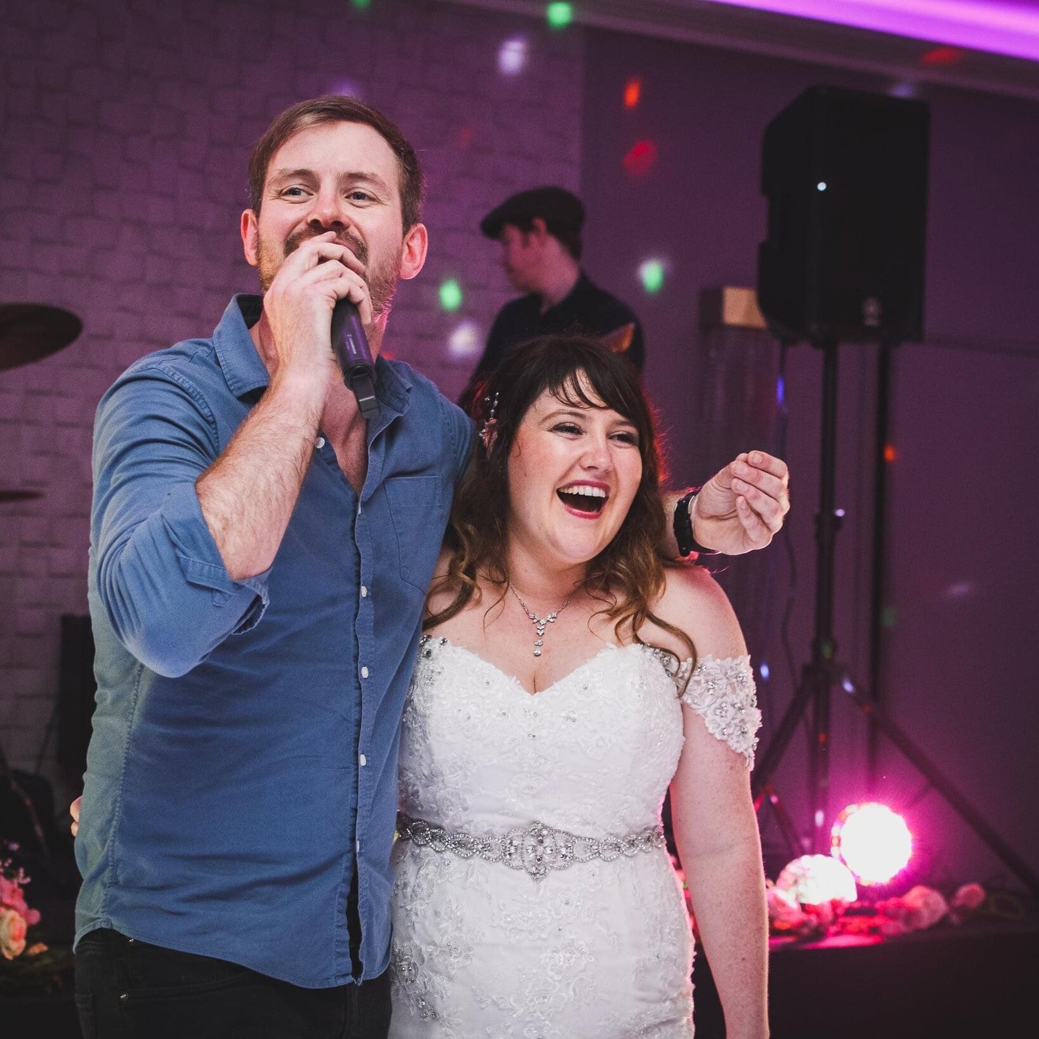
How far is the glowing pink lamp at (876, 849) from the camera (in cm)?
319.9
